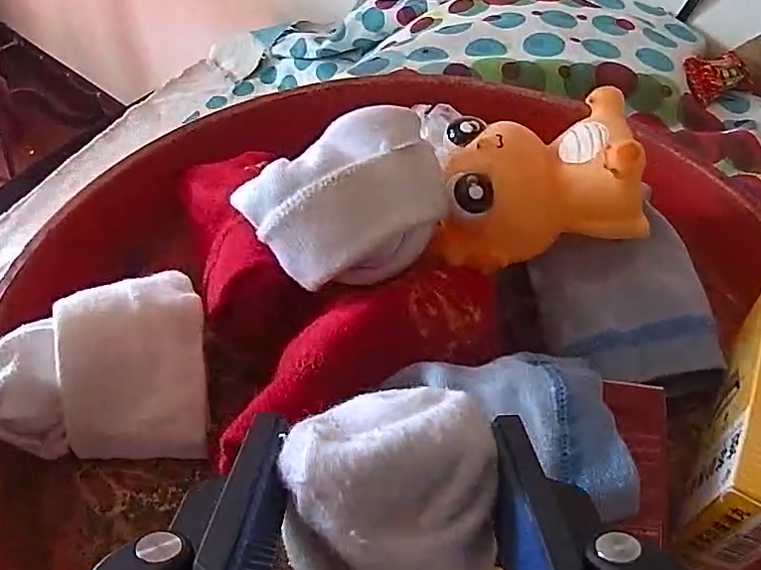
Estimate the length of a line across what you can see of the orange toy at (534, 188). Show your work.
Physical size ≈ 4.1 cm
Edges: (520, 124), (548, 246)
Apparent size = √((548 - 520)² + (246 - 124)²) = 125 px
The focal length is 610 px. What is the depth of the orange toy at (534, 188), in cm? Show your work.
Depth = focal length × physical size / apparent size = 610 × 4.1 / 125 = 20.0 cm
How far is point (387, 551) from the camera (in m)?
0.09
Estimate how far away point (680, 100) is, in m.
0.31
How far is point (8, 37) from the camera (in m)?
1.67
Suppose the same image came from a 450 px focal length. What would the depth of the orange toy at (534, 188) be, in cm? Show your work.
Depth = focal length × physical size / apparent size = 450 × 4.1 / 125 = 14.8 cm
